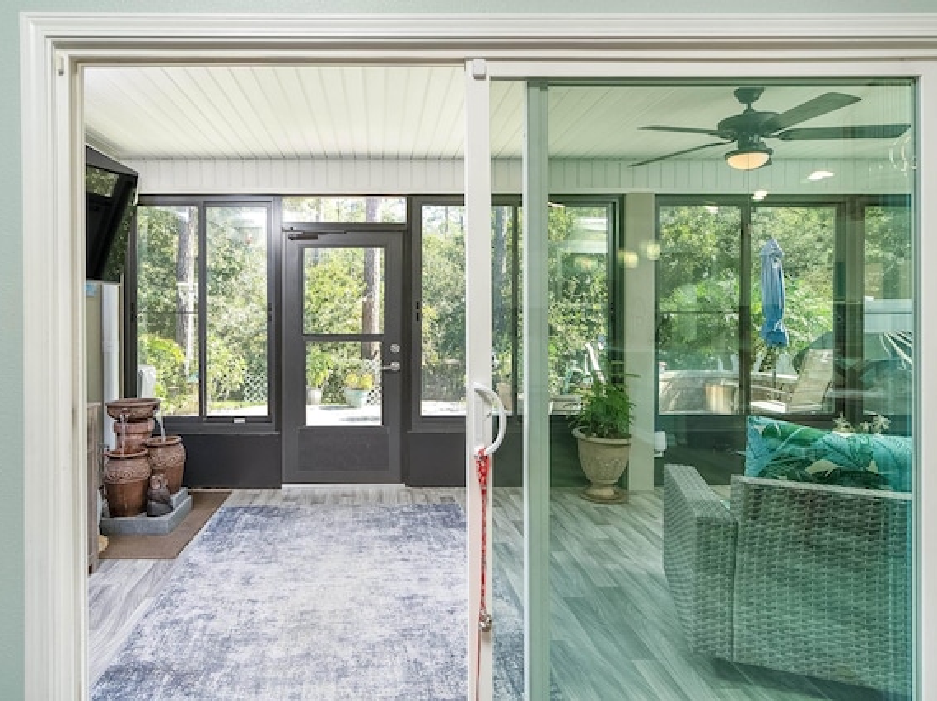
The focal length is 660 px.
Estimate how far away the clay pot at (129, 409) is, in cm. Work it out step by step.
Edge pixels: (106, 409), (158, 409)
Actual size ≈ 34.3 cm
Apparent size = 158 - 106 = 52 px
Depth = focal length * actual size / apparent size = 660 * 34.3 / 52 = 435.3 cm
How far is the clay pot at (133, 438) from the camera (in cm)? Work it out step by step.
Edge pixels: (113, 429), (154, 429)
Actual size ≈ 26.7 cm
Apparent size = 154 - 113 = 41 px
Depth = focal length * actual size / apparent size = 660 * 26.7 / 41 = 429.8 cm
